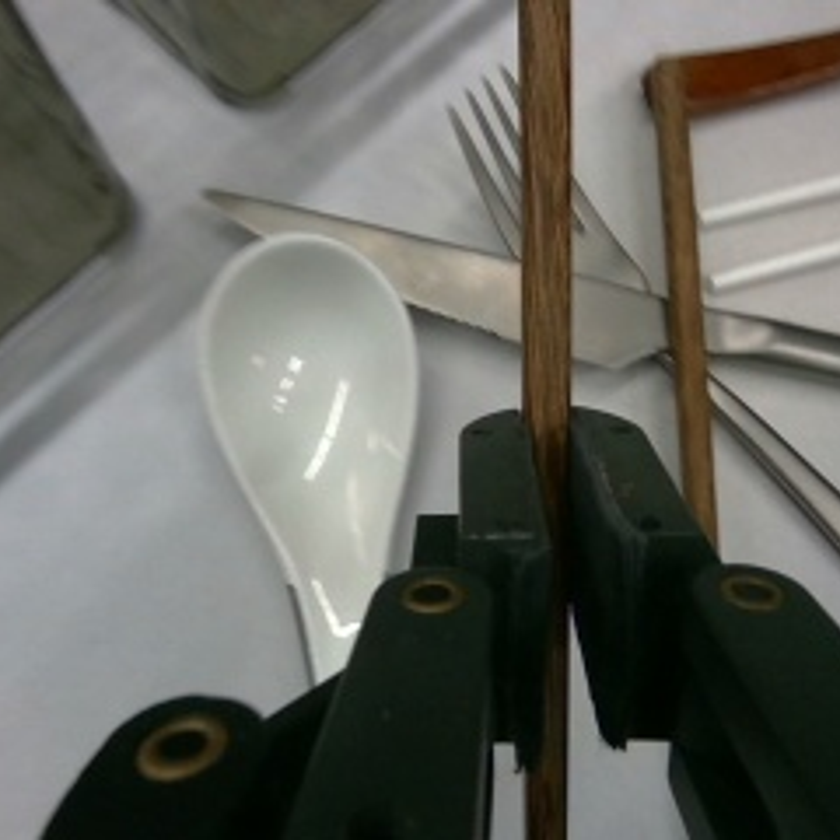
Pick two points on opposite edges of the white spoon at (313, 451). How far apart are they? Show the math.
Real size ≈ 3.7 cm
Edges: (238, 479), (416, 415)
Size in pixels = √((416 - 238)² + (479 - 415)²) = 189 px
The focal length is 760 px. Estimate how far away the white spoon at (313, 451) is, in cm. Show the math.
Depth = focal length × real size / size in pixels = 760 × 3.7 / 189 = 14.9 cm
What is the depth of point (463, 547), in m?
0.077
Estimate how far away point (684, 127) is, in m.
0.173
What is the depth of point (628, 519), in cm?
7.7
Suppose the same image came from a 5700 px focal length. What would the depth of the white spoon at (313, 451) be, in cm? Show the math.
Depth = focal length × real size / size in pixels = 5700 × 3.7 / 189 = 111.6 cm
